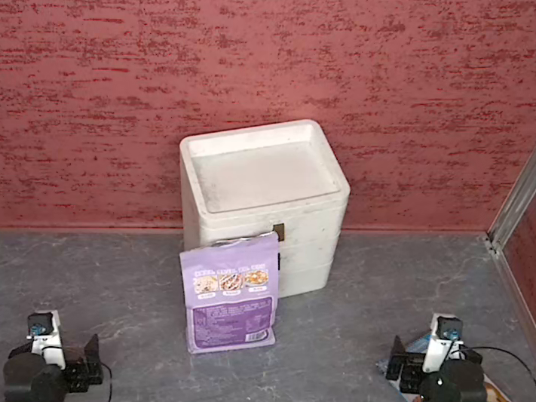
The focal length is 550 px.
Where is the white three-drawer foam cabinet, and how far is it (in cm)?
(289, 181), 98.8 cm
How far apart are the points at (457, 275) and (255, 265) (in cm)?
50.7
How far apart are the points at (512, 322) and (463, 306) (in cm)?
9.6
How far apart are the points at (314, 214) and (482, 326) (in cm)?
43.5
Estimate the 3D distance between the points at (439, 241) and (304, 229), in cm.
42.8
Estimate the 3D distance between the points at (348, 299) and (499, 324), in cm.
29.5
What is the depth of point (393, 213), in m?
1.231
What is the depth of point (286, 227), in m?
0.958
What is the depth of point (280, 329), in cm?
107.1
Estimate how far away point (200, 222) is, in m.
0.924
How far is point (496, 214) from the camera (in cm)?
122.9
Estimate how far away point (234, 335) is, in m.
0.993
